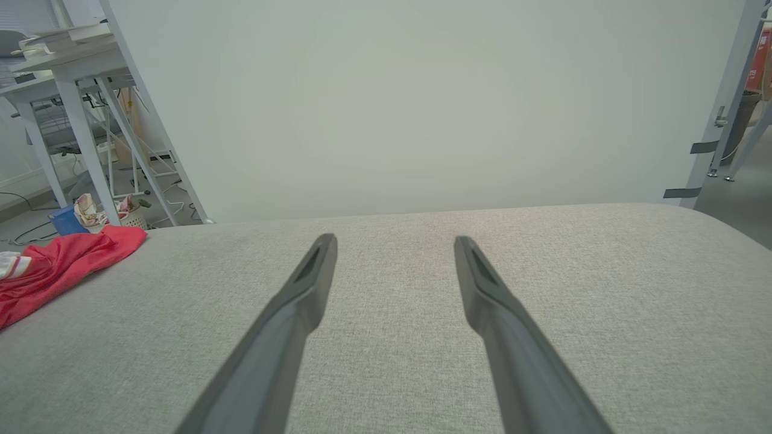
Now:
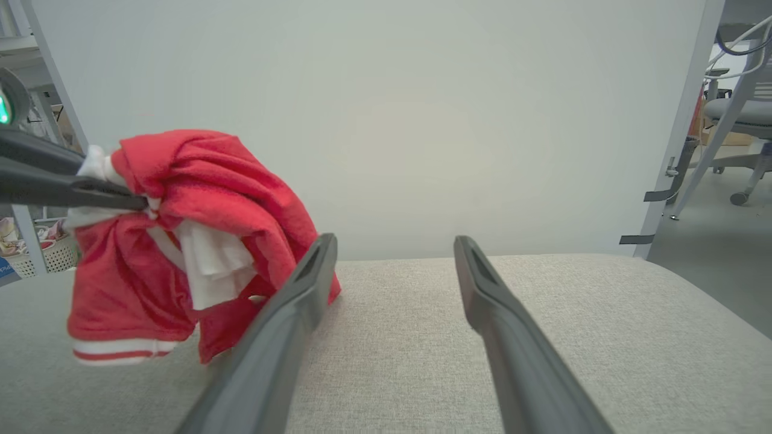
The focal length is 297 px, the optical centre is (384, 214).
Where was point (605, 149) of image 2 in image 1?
[650, 101]
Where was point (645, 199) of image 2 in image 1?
[692, 151]
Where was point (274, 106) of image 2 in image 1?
[323, 75]
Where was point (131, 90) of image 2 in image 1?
[196, 68]
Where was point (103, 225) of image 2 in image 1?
moved
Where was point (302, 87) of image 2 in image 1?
[349, 55]
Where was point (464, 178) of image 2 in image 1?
[505, 135]
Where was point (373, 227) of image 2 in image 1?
[416, 187]
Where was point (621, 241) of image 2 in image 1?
[665, 195]
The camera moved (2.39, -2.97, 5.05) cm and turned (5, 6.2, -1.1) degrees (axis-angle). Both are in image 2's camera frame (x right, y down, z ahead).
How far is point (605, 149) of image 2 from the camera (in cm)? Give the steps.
Match in image 1: (650, 101)
Lens distortion: too large to triangulate
Depth ≈ 50.9 cm
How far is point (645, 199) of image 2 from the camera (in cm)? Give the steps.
Match in image 1: (692, 151)
Lens distortion: too large to triangulate
Depth ≈ 53.5 cm
